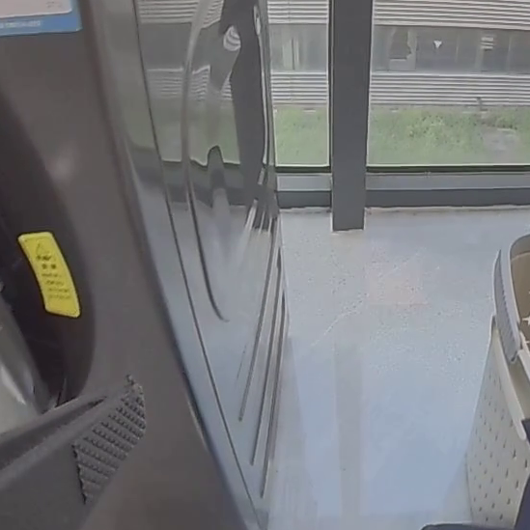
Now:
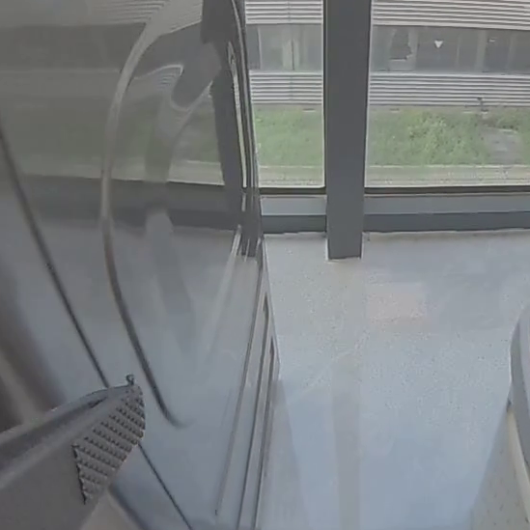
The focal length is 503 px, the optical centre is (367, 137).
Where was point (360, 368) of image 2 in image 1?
[363, 326]
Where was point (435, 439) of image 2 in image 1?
[433, 388]
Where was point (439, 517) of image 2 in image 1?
[436, 456]
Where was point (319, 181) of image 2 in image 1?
[323, 162]
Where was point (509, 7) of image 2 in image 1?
out of view
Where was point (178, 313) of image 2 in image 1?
[221, 223]
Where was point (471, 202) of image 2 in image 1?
[466, 181]
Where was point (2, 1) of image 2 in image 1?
out of view
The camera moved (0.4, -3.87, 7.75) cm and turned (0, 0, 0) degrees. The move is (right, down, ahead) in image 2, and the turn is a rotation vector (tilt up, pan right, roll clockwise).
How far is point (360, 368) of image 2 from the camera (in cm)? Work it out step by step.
In image 1: (363, 326)
Lens distortion: too large to triangulate
Depth ≈ 72.0 cm
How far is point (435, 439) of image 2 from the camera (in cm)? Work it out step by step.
In image 1: (433, 388)
Lens distortion: too large to triangulate
Depth ≈ 61.3 cm
